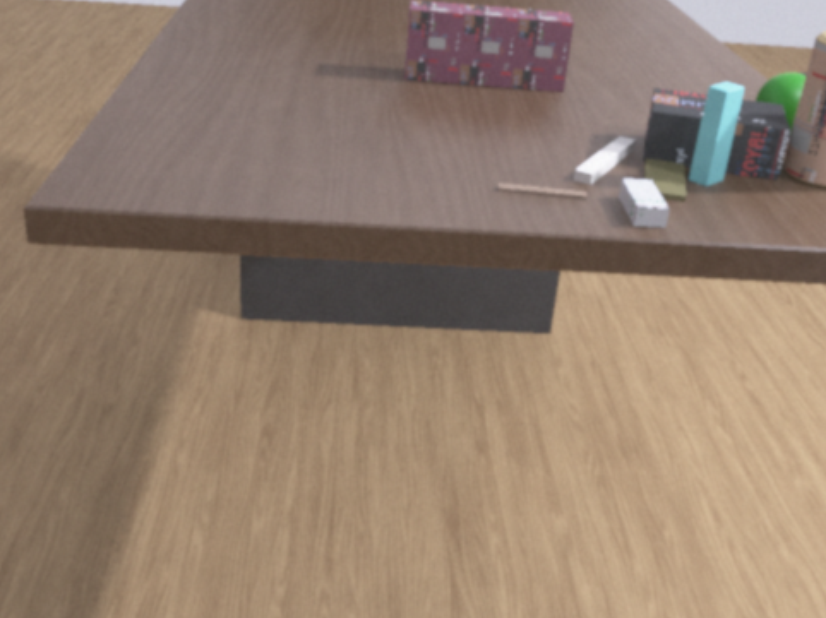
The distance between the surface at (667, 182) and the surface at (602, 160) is 2 in.
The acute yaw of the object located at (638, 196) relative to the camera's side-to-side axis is 89 deg.
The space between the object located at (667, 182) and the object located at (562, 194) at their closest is 2 in.
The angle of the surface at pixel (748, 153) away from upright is 0 deg.
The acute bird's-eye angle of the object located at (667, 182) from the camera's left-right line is 78 deg.
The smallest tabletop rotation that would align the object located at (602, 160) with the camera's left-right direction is 61 deg.
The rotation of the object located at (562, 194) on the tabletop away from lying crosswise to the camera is 4 deg.
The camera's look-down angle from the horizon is 28 deg.
